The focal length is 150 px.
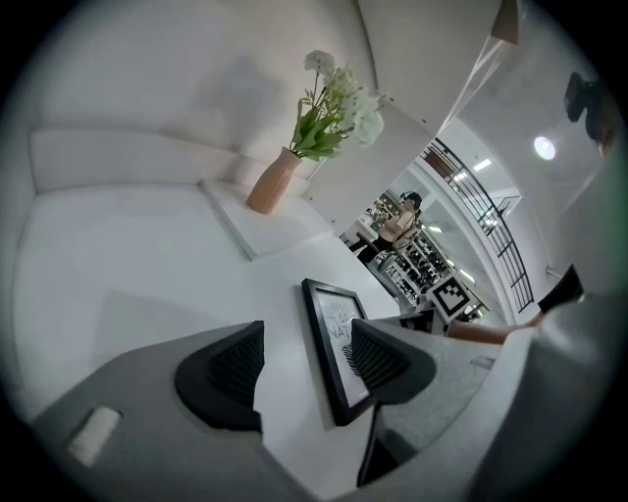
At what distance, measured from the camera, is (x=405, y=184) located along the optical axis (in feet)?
11.417

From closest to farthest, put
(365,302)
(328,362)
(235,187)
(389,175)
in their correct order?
(328,362) < (235,187) < (365,302) < (389,175)

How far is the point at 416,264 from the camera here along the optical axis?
3.483m

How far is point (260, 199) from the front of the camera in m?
0.272

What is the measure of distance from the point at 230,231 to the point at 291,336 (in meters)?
0.180

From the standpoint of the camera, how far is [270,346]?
5.68 inches

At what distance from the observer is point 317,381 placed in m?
0.143

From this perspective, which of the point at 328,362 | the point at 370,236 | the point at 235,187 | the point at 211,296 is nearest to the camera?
the point at 211,296

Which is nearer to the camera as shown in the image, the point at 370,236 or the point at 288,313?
the point at 288,313

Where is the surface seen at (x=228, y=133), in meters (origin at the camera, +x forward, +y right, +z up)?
(0.220, -0.160, 0.223)

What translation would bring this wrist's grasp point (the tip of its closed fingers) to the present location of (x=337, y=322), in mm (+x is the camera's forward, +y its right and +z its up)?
(116, 34, -66)

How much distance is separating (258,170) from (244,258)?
254 mm

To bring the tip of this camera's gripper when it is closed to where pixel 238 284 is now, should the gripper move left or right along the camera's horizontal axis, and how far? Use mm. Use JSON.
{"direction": "left", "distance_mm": 98}

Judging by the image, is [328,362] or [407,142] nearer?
[328,362]

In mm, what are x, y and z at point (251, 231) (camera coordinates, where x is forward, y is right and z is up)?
(236, -100, 29)

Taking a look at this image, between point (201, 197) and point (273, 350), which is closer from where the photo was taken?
point (273, 350)

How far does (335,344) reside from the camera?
190 millimetres

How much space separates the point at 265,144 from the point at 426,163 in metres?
4.587

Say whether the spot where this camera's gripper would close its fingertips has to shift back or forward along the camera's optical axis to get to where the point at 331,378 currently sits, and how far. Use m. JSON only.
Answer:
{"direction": "forward", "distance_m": 0.036}

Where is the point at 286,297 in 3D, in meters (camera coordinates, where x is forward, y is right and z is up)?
(0.209, -0.037, -0.071)

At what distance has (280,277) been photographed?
0.747 ft

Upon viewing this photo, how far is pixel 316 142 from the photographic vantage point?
0.202 meters

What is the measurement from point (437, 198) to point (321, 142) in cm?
455.8

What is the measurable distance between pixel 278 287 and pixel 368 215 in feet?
5.730

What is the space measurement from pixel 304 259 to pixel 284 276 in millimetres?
82

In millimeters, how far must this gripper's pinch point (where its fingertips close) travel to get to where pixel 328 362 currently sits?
104

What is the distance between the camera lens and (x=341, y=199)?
1.724ft
